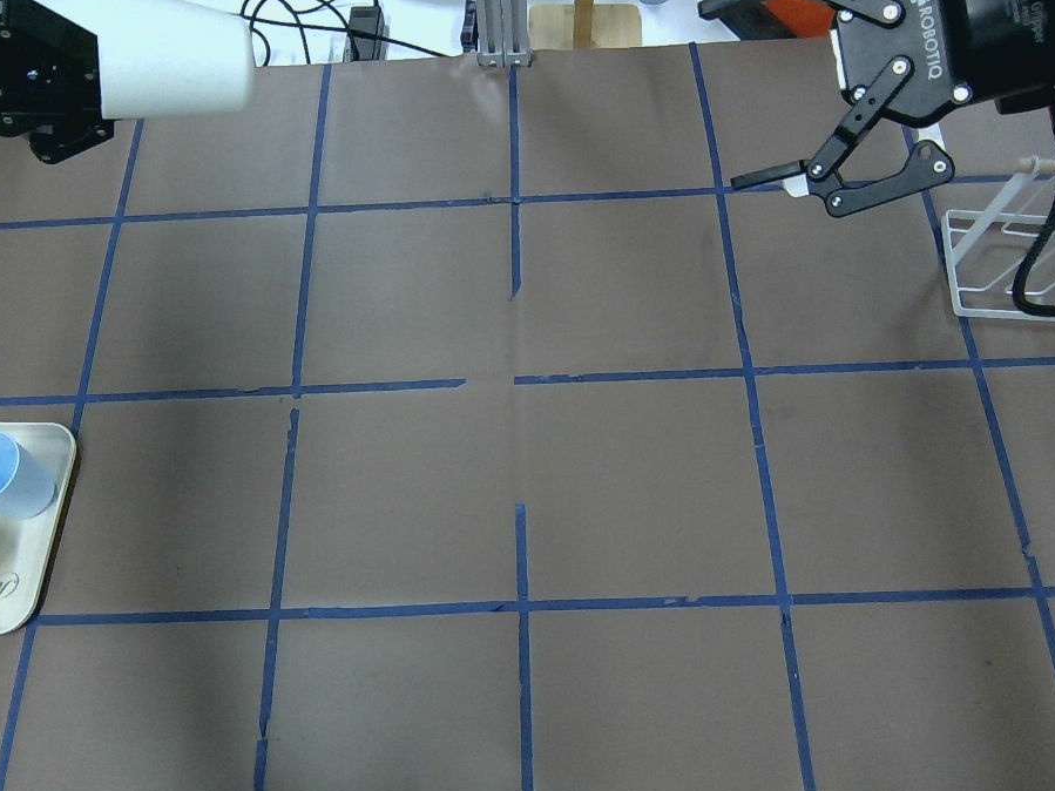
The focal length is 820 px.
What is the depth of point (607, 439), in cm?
85.2
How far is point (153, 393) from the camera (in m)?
0.901
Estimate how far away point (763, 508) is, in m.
0.810
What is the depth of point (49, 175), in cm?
103.7
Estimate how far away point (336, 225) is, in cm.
98.2
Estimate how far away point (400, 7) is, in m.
1.231
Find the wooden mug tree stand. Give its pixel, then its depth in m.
(586, 24), 1.169 m
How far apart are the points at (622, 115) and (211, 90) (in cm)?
65.1
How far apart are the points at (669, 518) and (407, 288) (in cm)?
38.8
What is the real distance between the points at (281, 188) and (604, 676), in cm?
67.6
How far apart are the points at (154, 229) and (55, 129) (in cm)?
48.1
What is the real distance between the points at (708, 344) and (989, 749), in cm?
45.1
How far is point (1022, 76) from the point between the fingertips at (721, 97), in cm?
13.9
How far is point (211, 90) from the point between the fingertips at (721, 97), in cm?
29.6
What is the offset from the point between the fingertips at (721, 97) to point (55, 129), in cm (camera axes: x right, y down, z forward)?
-40.6, -1.1, 8.8
